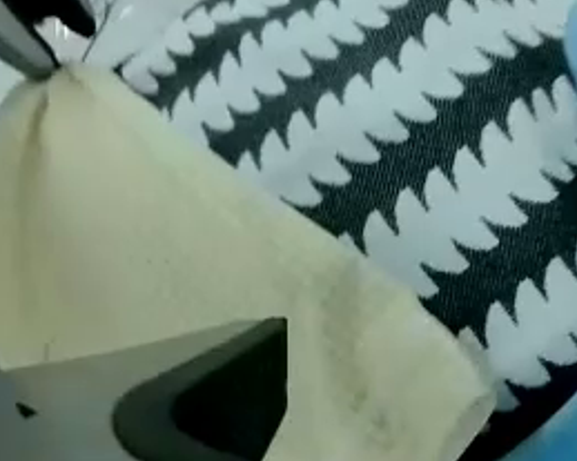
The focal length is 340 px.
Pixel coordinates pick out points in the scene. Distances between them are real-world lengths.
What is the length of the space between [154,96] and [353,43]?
0.460 ft

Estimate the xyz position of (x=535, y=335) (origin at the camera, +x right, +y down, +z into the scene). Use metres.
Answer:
(0.103, 0.053, 0.122)

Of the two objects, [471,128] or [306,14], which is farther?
[306,14]

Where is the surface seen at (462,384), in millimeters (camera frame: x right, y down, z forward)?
(69, 72, 133)

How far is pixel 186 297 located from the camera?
19.4 cm

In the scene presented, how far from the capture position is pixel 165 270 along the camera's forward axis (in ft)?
0.668

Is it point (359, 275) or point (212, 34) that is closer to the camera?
point (359, 275)

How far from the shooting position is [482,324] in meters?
0.134

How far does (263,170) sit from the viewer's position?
0.621 feet

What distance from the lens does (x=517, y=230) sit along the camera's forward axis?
0.416ft

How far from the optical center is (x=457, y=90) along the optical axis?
0.142 m

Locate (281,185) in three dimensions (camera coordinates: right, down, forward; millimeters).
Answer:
(-4, -23, 184)

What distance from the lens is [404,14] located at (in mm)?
159

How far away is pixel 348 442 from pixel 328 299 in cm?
7.2

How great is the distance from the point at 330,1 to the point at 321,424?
0.778 ft

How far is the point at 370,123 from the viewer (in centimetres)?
16.4

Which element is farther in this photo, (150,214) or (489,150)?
(150,214)

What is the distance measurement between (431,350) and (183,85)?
213mm

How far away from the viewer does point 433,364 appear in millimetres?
140

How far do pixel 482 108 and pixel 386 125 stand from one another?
50 mm

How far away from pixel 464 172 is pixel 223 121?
141mm
